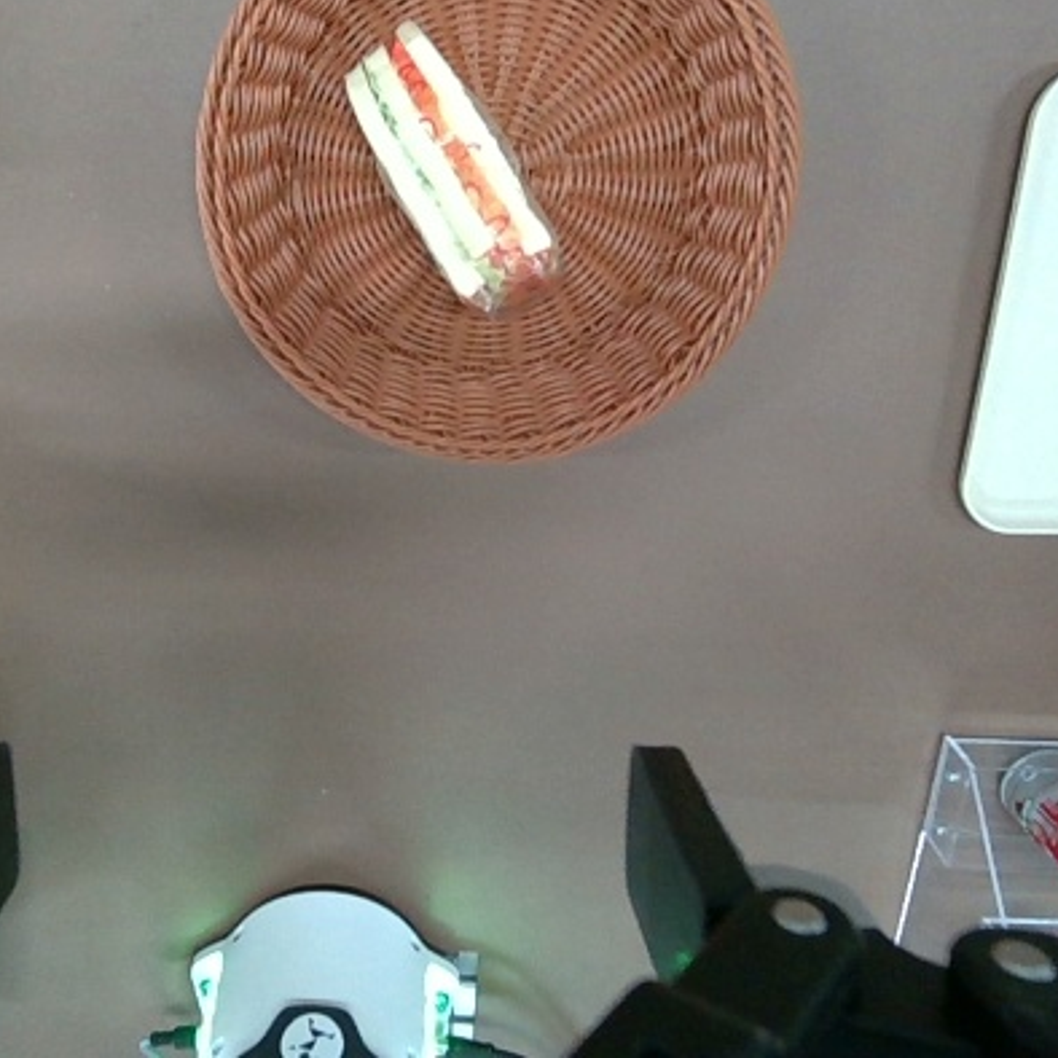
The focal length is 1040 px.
Question: Looking at the picture, what's the actual width of the sandwich at (449, 165)? I need it in cm. Number only.
Answer: 5.2

Question: How far does the sandwich at (449, 165) lie from the point of view of this shot? I need it in cm. Number only.
Answer: 46.4

Question: distance from camera to the basket at (667, 307)? I need it in cm. Number only.
Answer: 55.5

